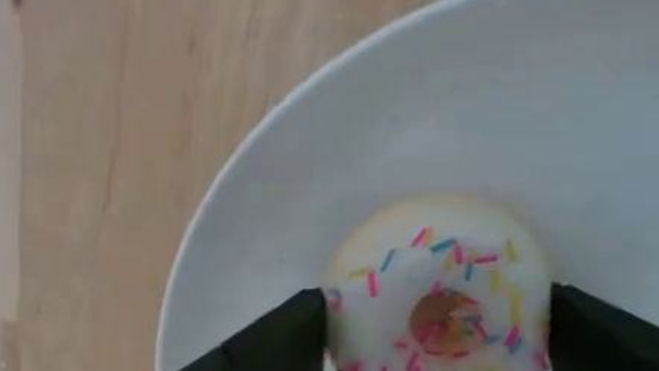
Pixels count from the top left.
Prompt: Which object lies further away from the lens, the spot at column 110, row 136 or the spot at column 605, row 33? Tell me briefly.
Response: the spot at column 110, row 136

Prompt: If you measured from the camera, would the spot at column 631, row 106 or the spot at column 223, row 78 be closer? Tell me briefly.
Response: The spot at column 631, row 106 sits closer.

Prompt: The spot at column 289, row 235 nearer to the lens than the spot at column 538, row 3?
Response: No

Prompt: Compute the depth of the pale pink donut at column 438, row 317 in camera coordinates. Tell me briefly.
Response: 8.9 cm from the camera.

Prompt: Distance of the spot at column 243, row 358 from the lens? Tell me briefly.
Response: Maybe 7.1 cm.

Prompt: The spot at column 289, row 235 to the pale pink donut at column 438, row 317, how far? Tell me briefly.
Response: ~3.6 cm

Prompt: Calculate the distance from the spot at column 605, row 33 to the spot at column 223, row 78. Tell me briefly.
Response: Estimated: 7.9 cm.

